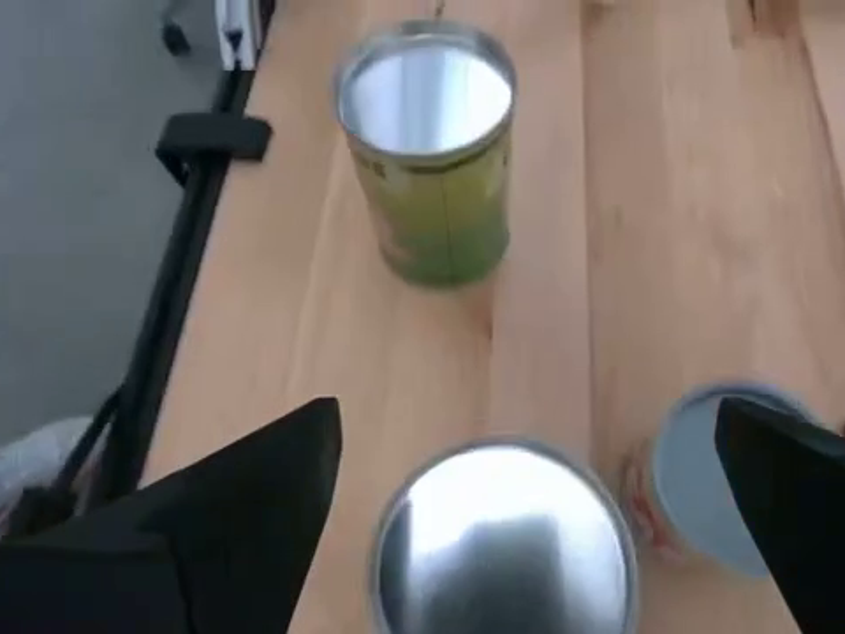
1. What two moves in the plane at right angles to the fingers would put the TCP in line with the silver-topped can at (506, 539)? (Unit: metres)
0.005 m to the left; 0.048 m down.
2. How far should the end effector advance along its axis to be level with the silver-topped can at (506, 539)? (Unit: metres)
About 0.021 m.
